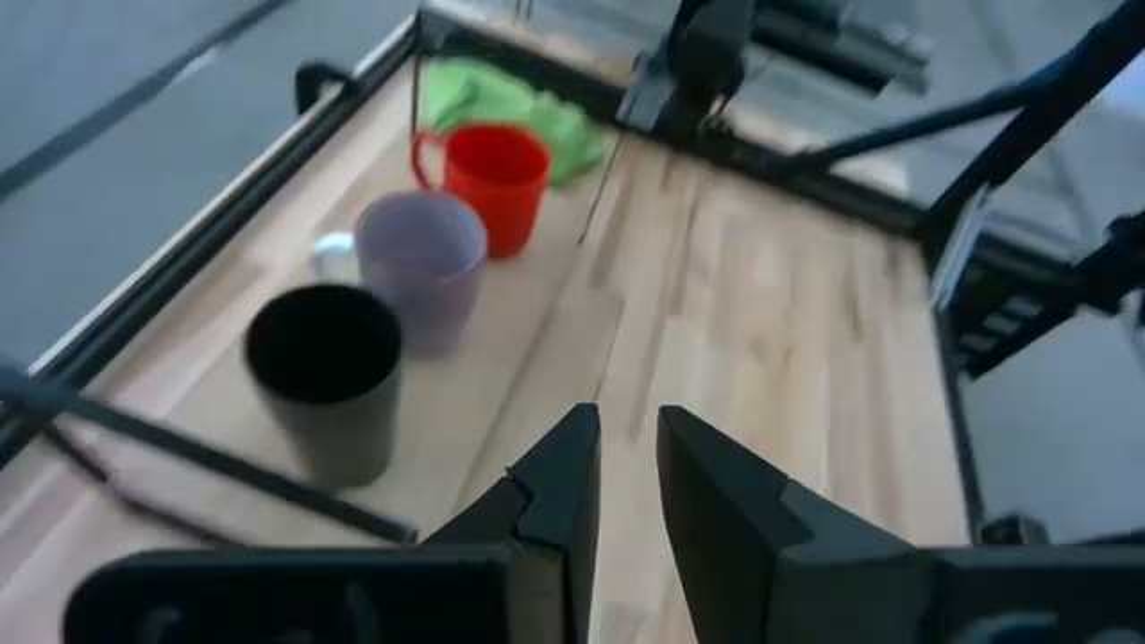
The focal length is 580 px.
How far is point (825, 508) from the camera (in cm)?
6.7
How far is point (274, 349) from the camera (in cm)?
31.0
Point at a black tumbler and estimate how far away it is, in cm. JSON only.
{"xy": [324, 337], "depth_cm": 33.0}
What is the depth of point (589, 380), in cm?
52.7
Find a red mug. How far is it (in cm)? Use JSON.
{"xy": [494, 154], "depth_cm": 54.9}
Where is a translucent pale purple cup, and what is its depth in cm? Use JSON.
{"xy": [415, 244], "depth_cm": 43.3}
